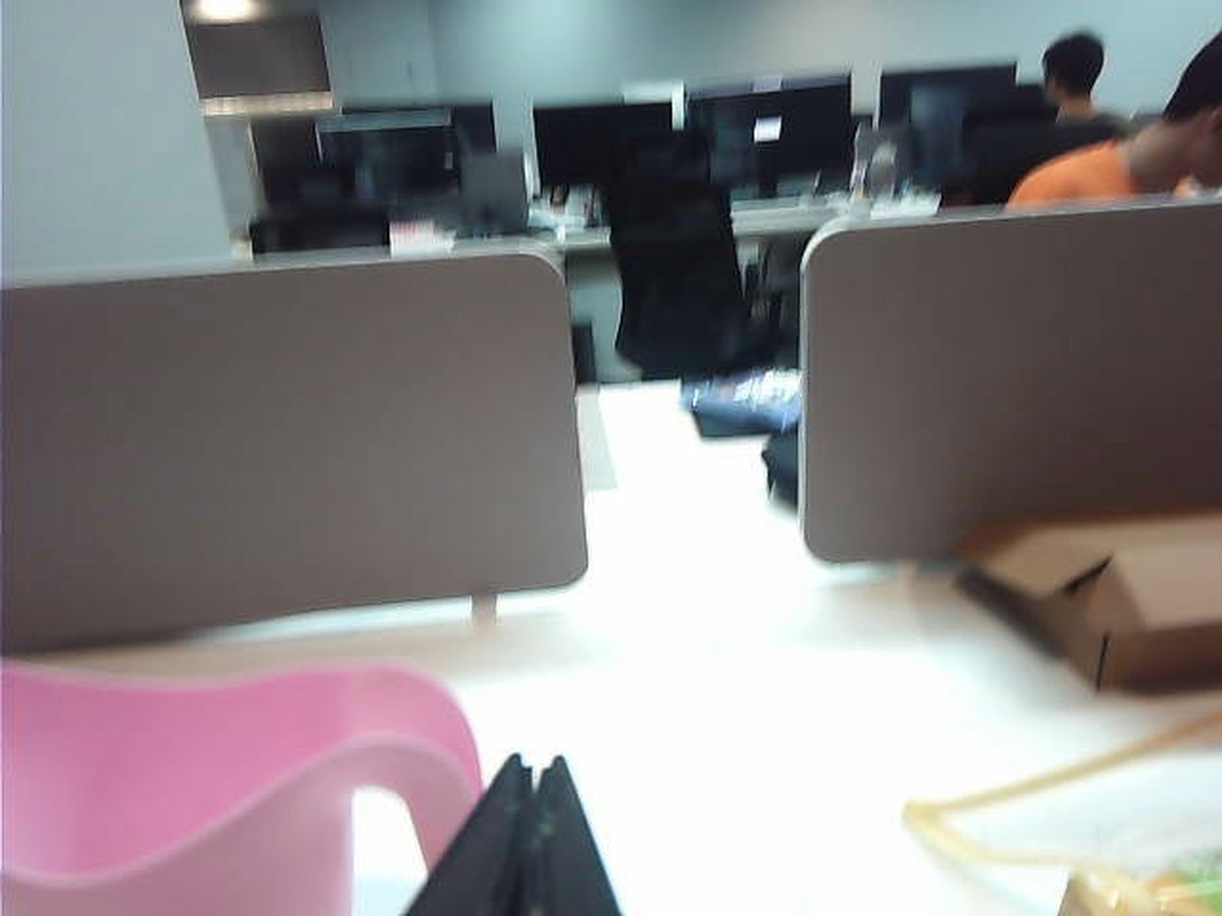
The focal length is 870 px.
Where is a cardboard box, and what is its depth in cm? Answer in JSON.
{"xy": [1121, 592], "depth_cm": 62.0}
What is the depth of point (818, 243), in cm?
70.4
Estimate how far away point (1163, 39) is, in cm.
408.1
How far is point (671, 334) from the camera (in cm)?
290.7
